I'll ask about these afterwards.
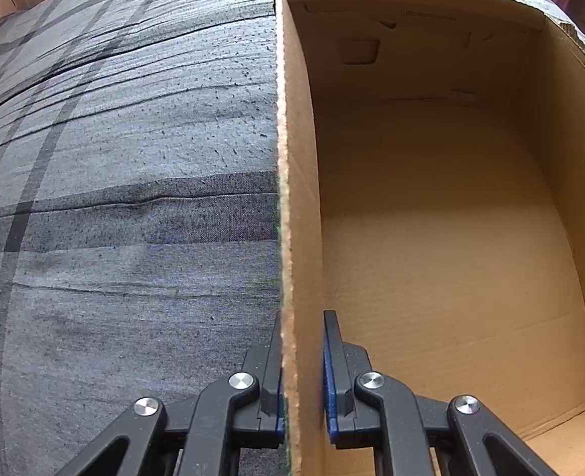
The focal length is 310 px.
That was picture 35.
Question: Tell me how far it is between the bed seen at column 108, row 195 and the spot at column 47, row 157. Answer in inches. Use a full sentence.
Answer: The actual distance between the bed seen at column 108, row 195 and the spot at column 47, row 157 is close to 5.0 inches.

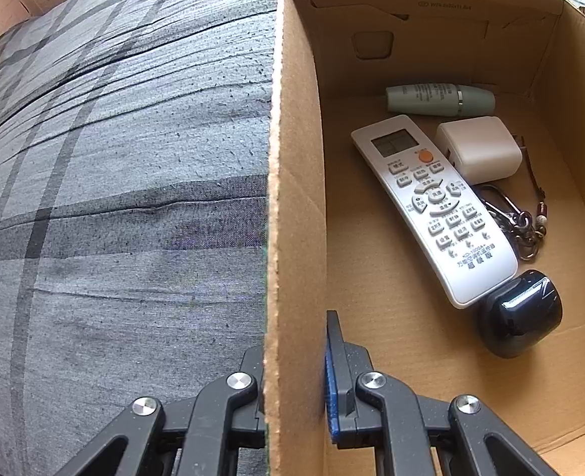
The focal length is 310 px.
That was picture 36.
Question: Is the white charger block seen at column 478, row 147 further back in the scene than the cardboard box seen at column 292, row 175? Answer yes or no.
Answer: yes

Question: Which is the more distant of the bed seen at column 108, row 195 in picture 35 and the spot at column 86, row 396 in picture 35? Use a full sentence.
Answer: Of the bed seen at column 108, row 195 in picture 35 and the spot at column 86, row 396 in picture 35, the camera is farther from the bed seen at column 108, row 195 in picture 35.

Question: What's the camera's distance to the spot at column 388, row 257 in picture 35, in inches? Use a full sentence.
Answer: In camera coordinates, the spot at column 388, row 257 in picture 35 has a depth of 7.2 inches.

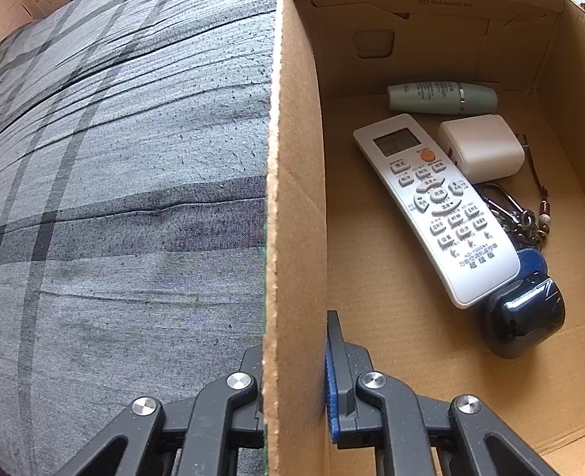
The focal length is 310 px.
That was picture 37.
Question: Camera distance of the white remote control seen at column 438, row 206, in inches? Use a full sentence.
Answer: Looking through the camera, the white remote control seen at column 438, row 206 is about 6.2 inches away.

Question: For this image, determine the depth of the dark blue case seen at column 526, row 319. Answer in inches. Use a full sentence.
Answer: The dark blue case seen at column 526, row 319 appears at a camera distance of 4.5 inches.

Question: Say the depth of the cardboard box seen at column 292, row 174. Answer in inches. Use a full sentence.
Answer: In camera coordinates, the cardboard box seen at column 292, row 174 has a depth of 3.5 inches.

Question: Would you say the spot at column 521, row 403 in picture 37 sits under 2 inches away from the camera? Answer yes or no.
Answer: no

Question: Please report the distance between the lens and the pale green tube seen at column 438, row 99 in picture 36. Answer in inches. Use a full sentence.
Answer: Relative to the camera, the pale green tube seen at column 438, row 99 in picture 36 sits at a depth of 7.5 inches.

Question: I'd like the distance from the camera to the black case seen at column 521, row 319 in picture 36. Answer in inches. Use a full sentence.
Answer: The black case seen at column 521, row 319 in picture 36 appears at a camera distance of 4.5 inches.

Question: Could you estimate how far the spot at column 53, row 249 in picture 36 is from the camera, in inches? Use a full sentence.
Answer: Along the camera's viewing axis, the spot at column 53, row 249 in picture 36 is 8.7 inches out.

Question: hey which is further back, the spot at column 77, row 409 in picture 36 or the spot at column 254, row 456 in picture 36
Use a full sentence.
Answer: Of the spot at column 77, row 409 in picture 36 and the spot at column 254, row 456 in picture 36, the one with the larger depth is the spot at column 77, row 409 in picture 36.

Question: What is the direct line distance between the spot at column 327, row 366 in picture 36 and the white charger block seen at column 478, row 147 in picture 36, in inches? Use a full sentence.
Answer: A straight line from the spot at column 327, row 366 in picture 36 to the white charger block seen at column 478, row 147 in picture 36 would be 6.3 inches long.

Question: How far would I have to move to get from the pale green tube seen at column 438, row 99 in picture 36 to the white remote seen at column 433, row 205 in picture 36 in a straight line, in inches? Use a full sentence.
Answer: The distance separating the pale green tube seen at column 438, row 99 in picture 36 and the white remote seen at column 433, row 205 in picture 36 is roughly 3.6 inches.

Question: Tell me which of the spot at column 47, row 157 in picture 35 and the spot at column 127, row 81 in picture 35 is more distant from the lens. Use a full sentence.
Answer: Between the spot at column 127, row 81 in picture 35 and the spot at column 47, row 157 in picture 35, the one that lies farther from the camera is the spot at column 127, row 81 in picture 35.

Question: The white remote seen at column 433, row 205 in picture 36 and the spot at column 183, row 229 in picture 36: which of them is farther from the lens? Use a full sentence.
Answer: Of the white remote seen at column 433, row 205 in picture 36 and the spot at column 183, row 229 in picture 36, the more remote from the camera is the spot at column 183, row 229 in picture 36.

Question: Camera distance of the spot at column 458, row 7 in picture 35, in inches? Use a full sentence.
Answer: The camera is separated from the spot at column 458, row 7 in picture 35 by 6.0 inches.

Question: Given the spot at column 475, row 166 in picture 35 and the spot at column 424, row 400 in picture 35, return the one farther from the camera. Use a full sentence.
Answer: Comparing how far the spot at column 475, row 166 in picture 35 and the spot at column 424, row 400 in picture 35 are from the camera, the farther is the spot at column 475, row 166 in picture 35.

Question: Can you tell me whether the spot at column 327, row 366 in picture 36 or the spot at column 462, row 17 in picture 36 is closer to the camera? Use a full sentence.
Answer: Between the spot at column 327, row 366 in picture 36 and the spot at column 462, row 17 in picture 36, the lens is nearest to the spot at column 327, row 366 in picture 36.

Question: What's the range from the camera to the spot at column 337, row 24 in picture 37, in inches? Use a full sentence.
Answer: The z-distance from the camera to the spot at column 337, row 24 in picture 37 is 6.7 inches.

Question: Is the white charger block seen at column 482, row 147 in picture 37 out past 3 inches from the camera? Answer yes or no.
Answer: yes

